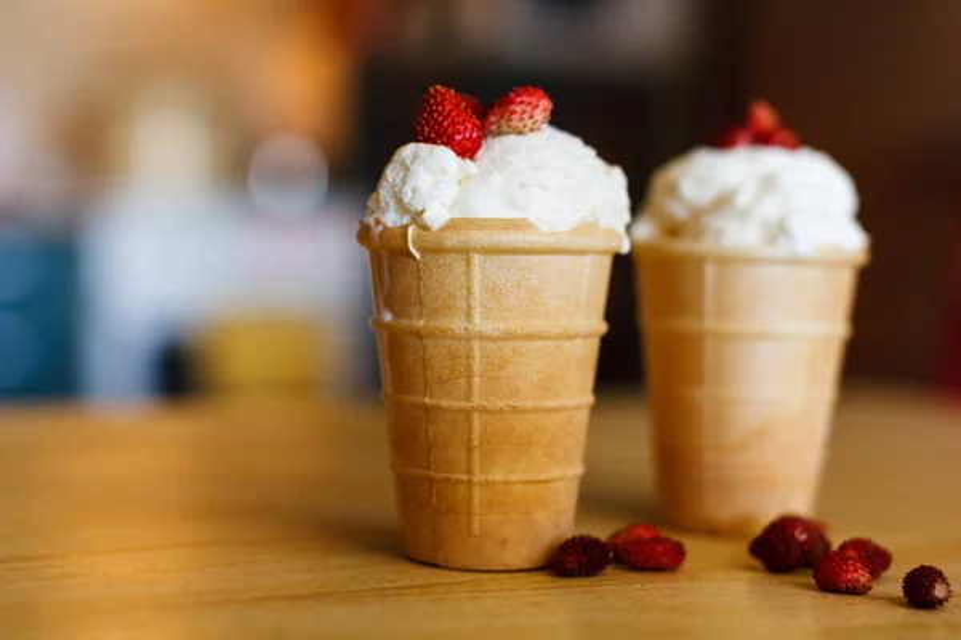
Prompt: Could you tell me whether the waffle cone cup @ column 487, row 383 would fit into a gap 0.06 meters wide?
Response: Yes.

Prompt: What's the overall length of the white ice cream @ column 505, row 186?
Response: 0.054 meters.

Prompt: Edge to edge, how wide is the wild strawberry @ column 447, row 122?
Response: 0.011 meters.

